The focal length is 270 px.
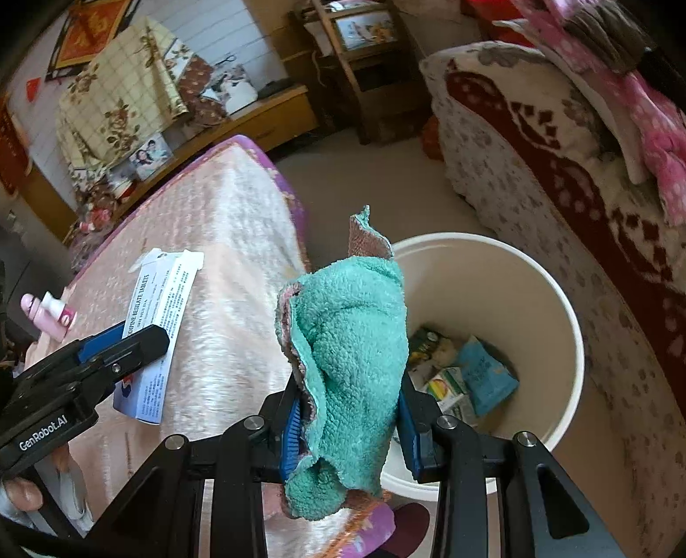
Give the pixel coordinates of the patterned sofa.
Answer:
(561, 176)

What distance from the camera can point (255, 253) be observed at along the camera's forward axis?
1.194ft

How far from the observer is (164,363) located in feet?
0.42

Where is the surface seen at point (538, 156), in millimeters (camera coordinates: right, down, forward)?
(315, -208, 323)

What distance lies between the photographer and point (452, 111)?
55.4 cm

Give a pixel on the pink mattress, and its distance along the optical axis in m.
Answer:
(228, 264), 0.281 m

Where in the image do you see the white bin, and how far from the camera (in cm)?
[561, 298], 19.6 cm

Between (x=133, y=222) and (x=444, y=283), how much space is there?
747 millimetres

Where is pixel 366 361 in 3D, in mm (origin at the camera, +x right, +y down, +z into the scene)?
(8, 28, 91)

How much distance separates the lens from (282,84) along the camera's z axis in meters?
1.25

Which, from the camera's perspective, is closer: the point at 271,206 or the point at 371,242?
the point at 371,242

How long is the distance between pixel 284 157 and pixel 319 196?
623 mm

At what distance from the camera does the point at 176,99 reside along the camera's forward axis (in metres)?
0.97

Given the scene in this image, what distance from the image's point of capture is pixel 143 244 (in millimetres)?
406

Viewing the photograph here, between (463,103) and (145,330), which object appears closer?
(145,330)

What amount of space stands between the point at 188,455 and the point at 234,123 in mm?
1472

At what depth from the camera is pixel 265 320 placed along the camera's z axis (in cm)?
29.9

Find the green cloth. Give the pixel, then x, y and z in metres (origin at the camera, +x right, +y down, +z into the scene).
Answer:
(351, 342), at (0.003, 0.022, 0.093)

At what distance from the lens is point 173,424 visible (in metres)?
0.16

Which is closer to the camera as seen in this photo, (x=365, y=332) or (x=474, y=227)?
(x=365, y=332)

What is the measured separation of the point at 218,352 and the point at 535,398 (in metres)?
0.34
